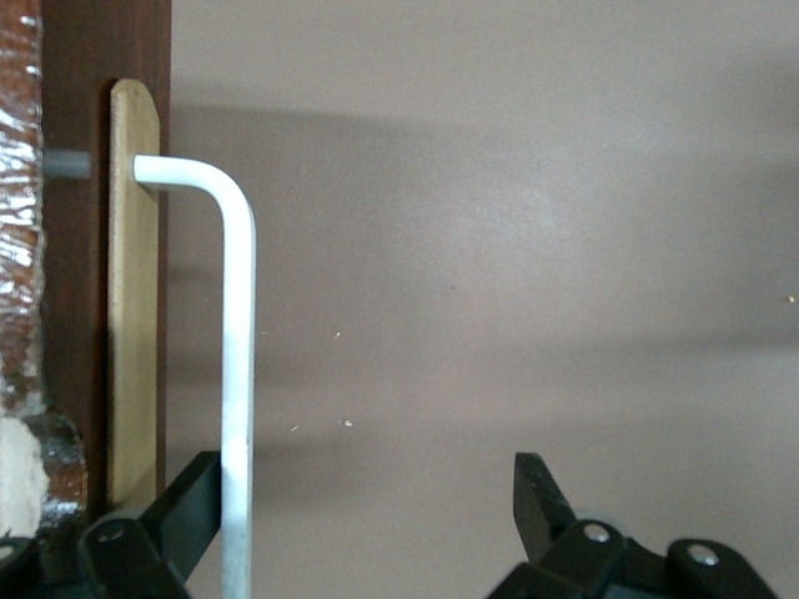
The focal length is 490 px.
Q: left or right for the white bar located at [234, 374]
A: Left
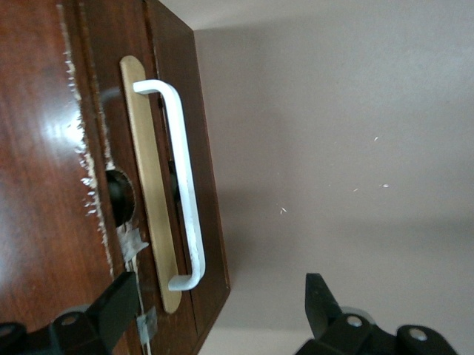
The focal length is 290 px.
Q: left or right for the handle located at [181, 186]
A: Left
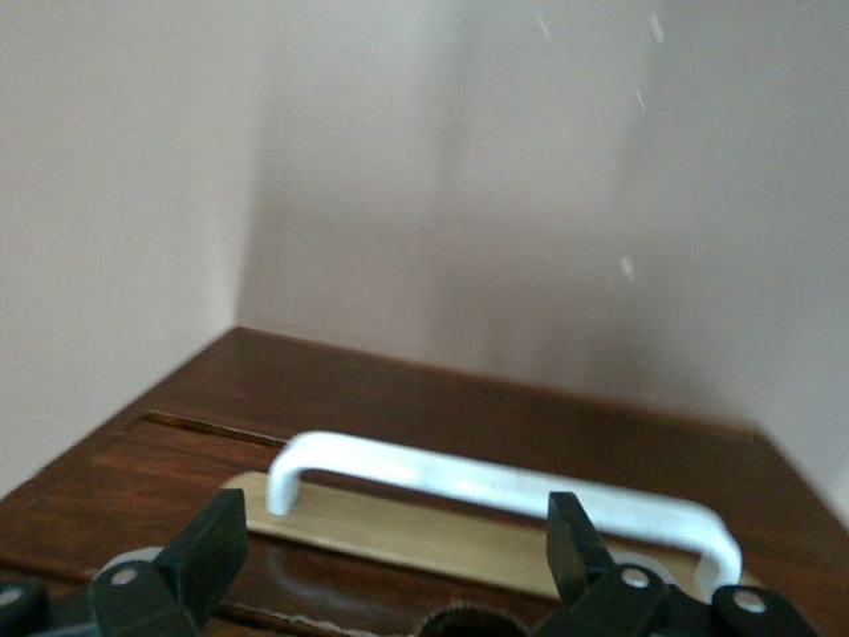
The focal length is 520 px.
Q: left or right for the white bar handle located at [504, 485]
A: Right
